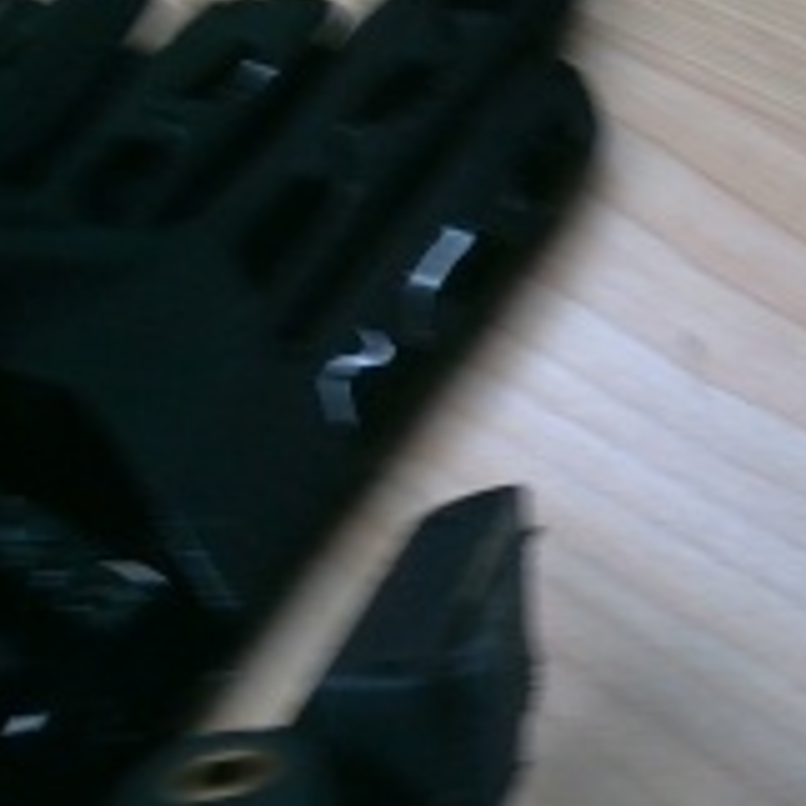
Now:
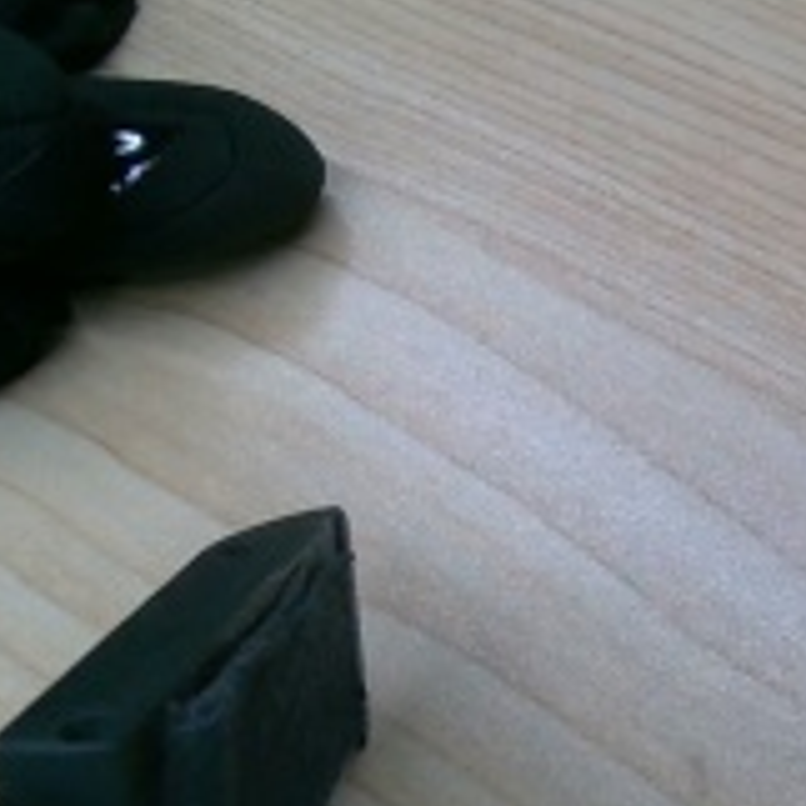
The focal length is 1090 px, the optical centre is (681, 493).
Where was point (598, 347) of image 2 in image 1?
[644, 87]
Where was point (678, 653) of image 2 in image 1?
[692, 281]
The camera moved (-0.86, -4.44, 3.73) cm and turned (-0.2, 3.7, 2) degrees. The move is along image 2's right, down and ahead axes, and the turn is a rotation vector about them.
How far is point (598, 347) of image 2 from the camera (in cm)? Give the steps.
Match in image 1: (644, 87)
Lens distortion: small
Without the rotation = (644, 87) rotated by (0.2, -3.7, -2) degrees = (559, 84)
Parallax in y = 84 - 347 = -263 px
Pixels from centre = 84 - 493 = -409 px
Depth = (focal length * move down - pixels from centre * move ahead) / parallax = (1090 * (-4.44) - (-409) * 3.73) / (-263) = (-4839.6 - (-1525.57)) / (-263) = -3314.03 / (-263) = 12.6 cm
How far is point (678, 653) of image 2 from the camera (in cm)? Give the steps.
Match in image 1: (692, 281)
Lens distortion: small
Without the rotation = (692, 281) rotated by (0.2, -3.7, -2) degrees = (614, 278)
Parallax in y = 278 - 653 = -375 px
Pixels from centre = 278 - 493 = -215 px
Depth = (focal length * move down - pixels from centre * move ahead) / parallax = (1090 * (-4.44) - (-215) * 3.73) / (-375) = (-4839.6 - (-801.95)) / (-375) = -4037.65 / (-375) = 10.8 cm
